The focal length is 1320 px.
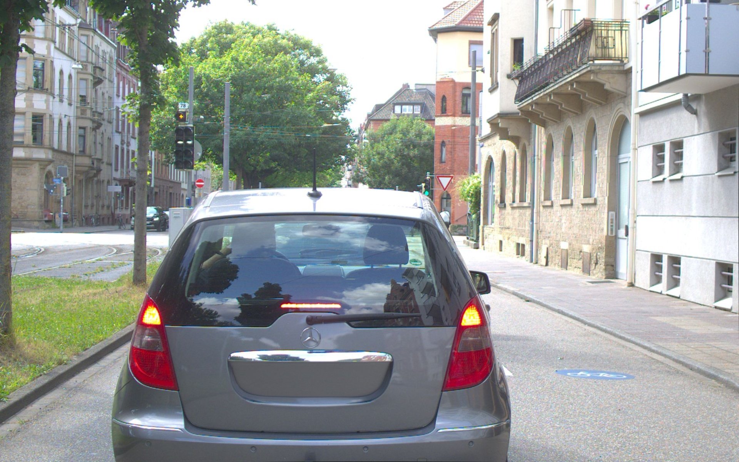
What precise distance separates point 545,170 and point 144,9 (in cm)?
2068

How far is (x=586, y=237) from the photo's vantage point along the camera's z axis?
33.2m

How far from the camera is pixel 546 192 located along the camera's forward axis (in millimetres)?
39356

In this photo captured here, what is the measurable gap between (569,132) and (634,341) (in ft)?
65.9

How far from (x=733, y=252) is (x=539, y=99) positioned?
1595 centimetres

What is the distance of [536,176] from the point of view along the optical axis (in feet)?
142

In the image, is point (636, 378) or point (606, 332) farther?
point (606, 332)

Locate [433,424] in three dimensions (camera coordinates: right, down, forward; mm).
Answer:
(279, 821, 5504)

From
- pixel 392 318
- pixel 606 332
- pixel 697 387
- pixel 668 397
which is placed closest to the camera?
pixel 392 318

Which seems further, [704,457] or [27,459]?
[704,457]

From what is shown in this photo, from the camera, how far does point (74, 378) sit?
37.3ft

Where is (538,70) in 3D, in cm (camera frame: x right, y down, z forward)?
(528, -477, 4060)

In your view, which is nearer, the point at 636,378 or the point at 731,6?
the point at 636,378

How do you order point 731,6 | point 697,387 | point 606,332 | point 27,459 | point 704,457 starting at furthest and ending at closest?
point 731,6, point 606,332, point 697,387, point 704,457, point 27,459

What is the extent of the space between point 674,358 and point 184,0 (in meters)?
10.8

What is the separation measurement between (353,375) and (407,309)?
44 cm

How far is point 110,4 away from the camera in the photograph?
21079 millimetres

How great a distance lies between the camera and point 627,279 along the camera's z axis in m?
28.8

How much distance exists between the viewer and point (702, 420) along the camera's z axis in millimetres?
10035

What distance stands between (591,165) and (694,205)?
9.74 meters

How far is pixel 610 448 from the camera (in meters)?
8.56

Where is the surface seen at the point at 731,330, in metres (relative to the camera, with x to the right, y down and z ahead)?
(4.81, 1.36, 17.42)

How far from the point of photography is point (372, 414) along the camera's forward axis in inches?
216
